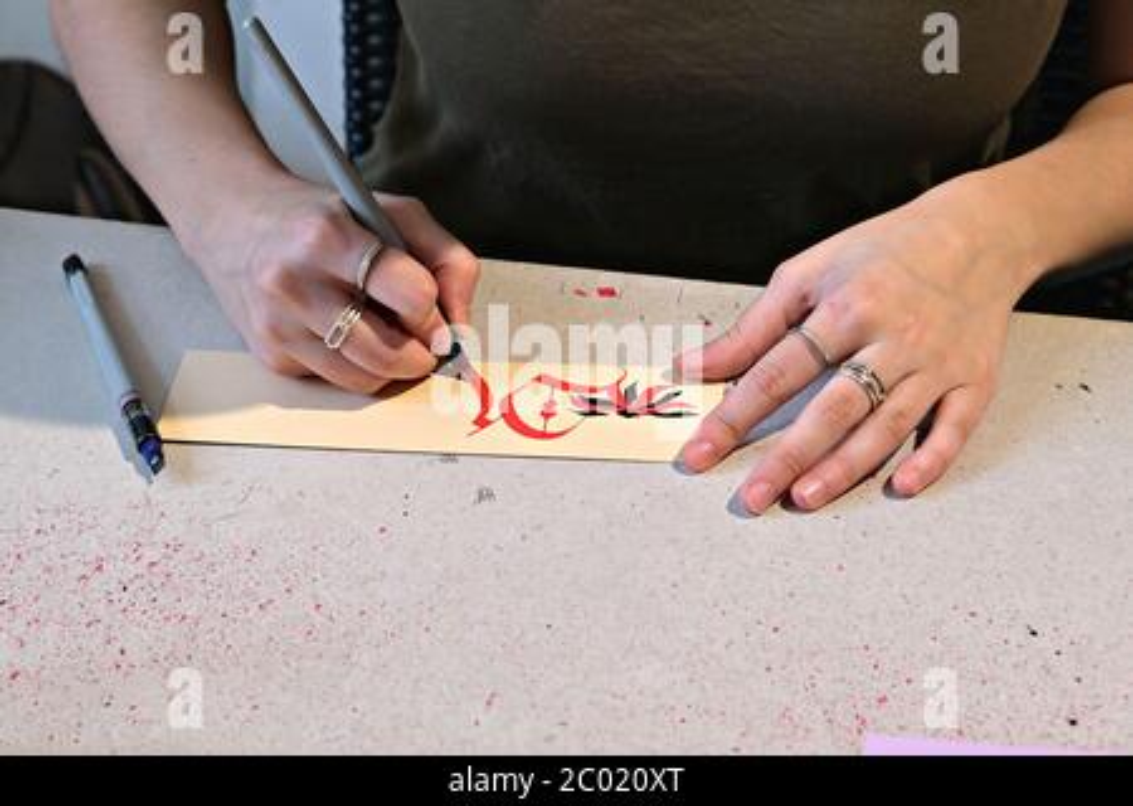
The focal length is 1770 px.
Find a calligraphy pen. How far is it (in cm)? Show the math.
Position in the image: (336, 159)
Edge pixels: (250, 18), (462, 366)
Span in the image = √((462 - 250)² + (366 - 18)²) = 407 px
True span ≈ 14.0 cm
Depth = focal length · true span / span in the image = 1770 · 14.0 / 407 = 60.9 cm
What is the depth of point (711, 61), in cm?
69.6
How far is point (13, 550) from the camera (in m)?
0.572
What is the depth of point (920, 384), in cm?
62.7
